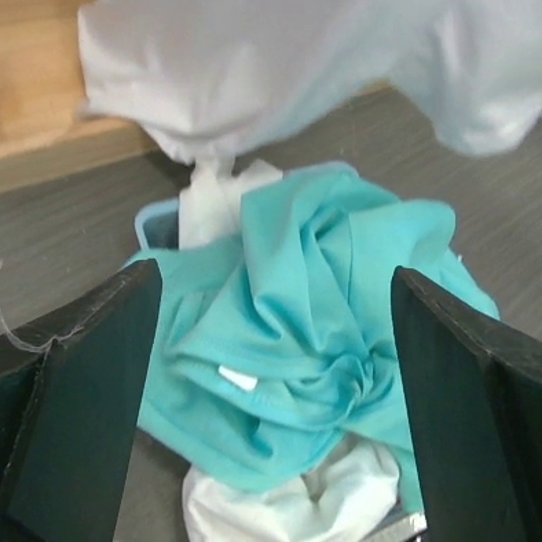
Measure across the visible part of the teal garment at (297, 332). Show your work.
Real span: about 22.1 cm
Opposite edges: (243, 489), (353, 175)
Apparent span = sqrt((353 - 243)^2 + (489 - 175)^2) = 333 px
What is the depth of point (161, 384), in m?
0.350
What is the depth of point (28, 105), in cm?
56.7
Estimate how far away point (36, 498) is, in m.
0.080
